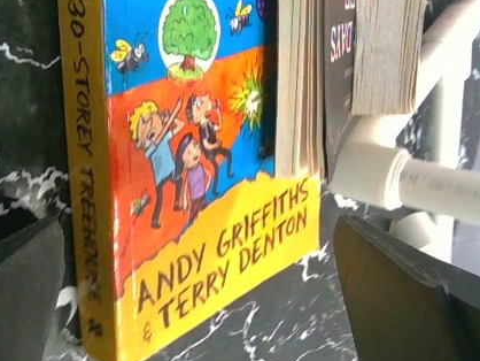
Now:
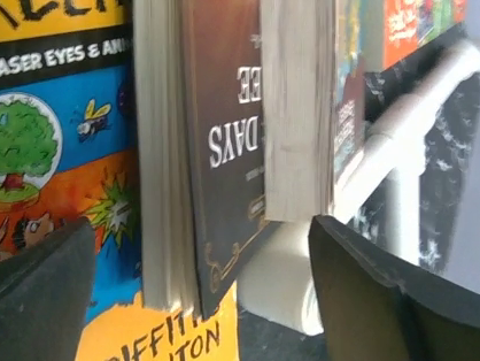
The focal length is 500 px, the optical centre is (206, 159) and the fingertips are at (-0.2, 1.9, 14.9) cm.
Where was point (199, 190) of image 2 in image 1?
[325, 79]
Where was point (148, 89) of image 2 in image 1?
out of view
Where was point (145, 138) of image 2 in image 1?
[283, 35]
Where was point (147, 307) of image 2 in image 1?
[277, 175]
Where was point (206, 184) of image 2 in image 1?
[328, 75]
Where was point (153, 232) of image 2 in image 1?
[286, 114]
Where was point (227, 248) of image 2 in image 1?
[335, 131]
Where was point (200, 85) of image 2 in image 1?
out of view
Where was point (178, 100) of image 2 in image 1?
[312, 2]
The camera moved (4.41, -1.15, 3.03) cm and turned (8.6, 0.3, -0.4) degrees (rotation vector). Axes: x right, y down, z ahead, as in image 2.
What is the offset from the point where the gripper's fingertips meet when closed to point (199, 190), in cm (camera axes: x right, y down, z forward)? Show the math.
Same point in image 1: (325, 79)
Lens distortion: small
With the camera's turn undone = (325, 79) rotated by (-8.6, -0.3, 0.4) degrees = (321, 156)
Parallax in x = 321 - 199 = 122 px
Pixels from centre = 321 - 206 = 115 px
Depth = (focal length × move right - pixels from centre × move ahead) / parallax = (500 × 4.41 - 115 × 3.03) / 122 = (2205 - 348.45) / 122 = 1856.55 / 122 = 15.2 cm
Right of the camera = (x - centre x) × depth / focal length = (199 - 206) × 15.2 / 500 = -0.2 cm
Down from the camera = (y - centre y) × depth / focal length = (190 - 159) × 15.2 / 500 = 0.9 cm
Offset = (right, down, depth) - fingertips = (-0.2, 0.9, 15.2) - (-0.2, 1.9, 14.9) = (0.0, -1.0, 0.3) cm
Would closing now pinch that exact spot? maybe
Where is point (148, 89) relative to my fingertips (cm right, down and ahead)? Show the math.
Same point in image 1: out of view, so can't triangulate
Estimated depth ≈ 14.8 cm
Right of the camera = (x - centre x) × depth / focal length = (148 - 206) × 14.8 / 500 = -1.7 cm
Down from the camera = (y - centre y) × depth / focal length = (89 - 159) × 14.8 / 500 = -2.1 cm
Offset = (right, down, depth) - fingertips = (-1.7, -2.1, 14.8) - (-0.2, 1.9, 14.9) = (-1.5, -4.0, -0.1) cm
Would closing now pinch that exact spot? no
